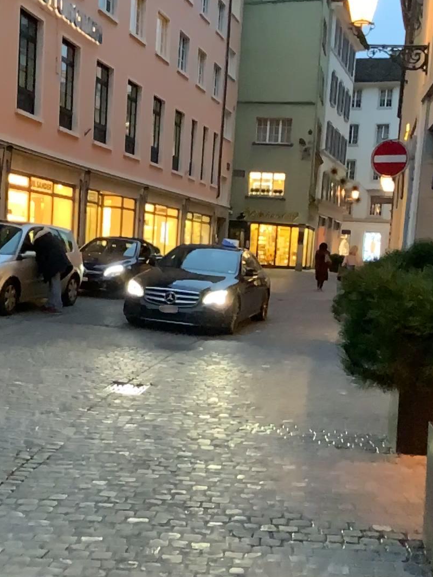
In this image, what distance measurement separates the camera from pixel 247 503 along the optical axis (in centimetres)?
453

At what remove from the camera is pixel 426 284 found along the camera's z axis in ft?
11.1

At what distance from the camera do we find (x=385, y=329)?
11.7 ft

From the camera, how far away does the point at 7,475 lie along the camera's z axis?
4.80m

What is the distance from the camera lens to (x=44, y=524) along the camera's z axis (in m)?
4.03

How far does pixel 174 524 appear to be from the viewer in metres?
4.15

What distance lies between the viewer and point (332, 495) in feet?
15.5
